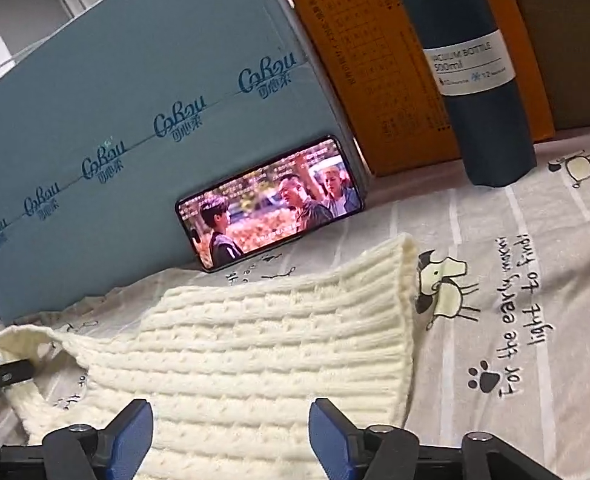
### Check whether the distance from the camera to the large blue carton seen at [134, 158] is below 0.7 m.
Yes.

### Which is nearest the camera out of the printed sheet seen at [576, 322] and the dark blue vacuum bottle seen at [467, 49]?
the printed sheet

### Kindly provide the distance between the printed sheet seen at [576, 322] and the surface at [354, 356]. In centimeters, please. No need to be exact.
They're about 11 cm apart.

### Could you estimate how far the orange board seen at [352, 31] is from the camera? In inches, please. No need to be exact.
Approximately 15 in.

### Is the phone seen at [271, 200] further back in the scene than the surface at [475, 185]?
Yes.

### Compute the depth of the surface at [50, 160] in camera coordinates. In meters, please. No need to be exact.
I'd say 0.40 m.

